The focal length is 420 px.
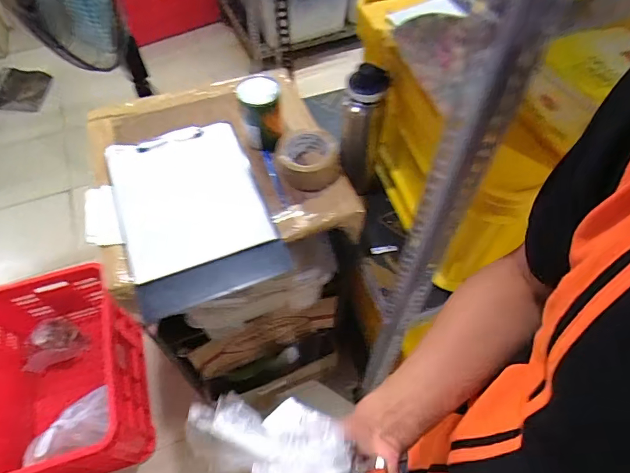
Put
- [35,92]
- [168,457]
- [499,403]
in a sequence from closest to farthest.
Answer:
[499,403]
[168,457]
[35,92]

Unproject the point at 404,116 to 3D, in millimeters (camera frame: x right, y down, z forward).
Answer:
(158, -211, 733)

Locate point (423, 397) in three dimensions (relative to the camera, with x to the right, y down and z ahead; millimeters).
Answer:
(103, 153, 397)

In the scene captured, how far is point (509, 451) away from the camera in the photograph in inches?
13.43

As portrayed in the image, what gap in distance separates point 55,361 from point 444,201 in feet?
4.71

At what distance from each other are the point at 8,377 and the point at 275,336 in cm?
89.6

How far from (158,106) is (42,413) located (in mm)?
1118

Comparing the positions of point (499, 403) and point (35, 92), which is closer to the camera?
point (499, 403)

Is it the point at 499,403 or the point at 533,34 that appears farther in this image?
the point at 499,403

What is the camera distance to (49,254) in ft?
6.15

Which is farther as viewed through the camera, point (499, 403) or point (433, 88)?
point (433, 88)

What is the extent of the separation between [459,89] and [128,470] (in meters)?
1.36

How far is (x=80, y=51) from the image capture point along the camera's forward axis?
1107mm

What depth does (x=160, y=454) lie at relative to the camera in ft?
4.25

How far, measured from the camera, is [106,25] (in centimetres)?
100.8

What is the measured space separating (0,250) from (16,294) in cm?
67.3

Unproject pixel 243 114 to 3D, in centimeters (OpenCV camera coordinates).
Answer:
(-12.2, -20.8, 71.3)

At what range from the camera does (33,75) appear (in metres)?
2.36

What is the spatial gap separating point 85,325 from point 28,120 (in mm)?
1560

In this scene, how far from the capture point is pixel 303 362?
1.21m

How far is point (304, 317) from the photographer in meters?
1.04

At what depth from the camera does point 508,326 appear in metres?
0.40

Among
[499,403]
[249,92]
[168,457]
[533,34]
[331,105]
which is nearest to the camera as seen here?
[533,34]
